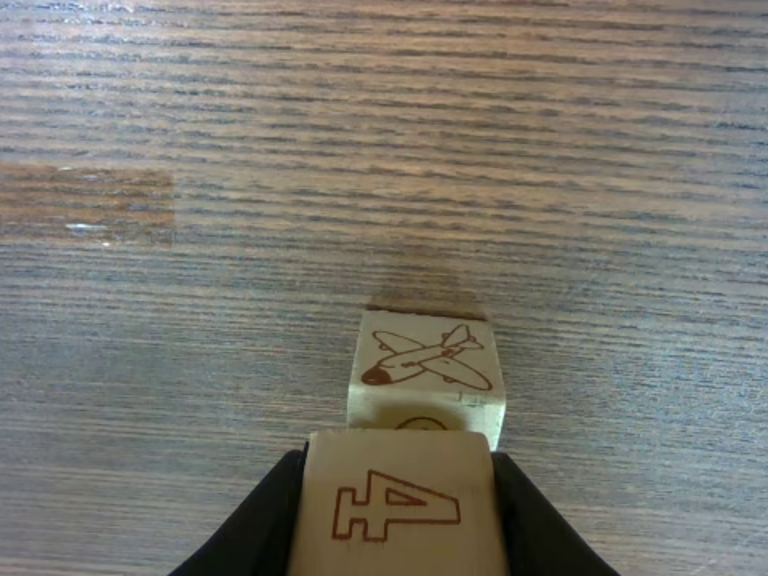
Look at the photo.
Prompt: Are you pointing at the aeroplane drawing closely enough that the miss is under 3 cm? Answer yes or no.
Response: yes

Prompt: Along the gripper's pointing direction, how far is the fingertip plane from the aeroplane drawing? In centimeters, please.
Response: 1.9 cm

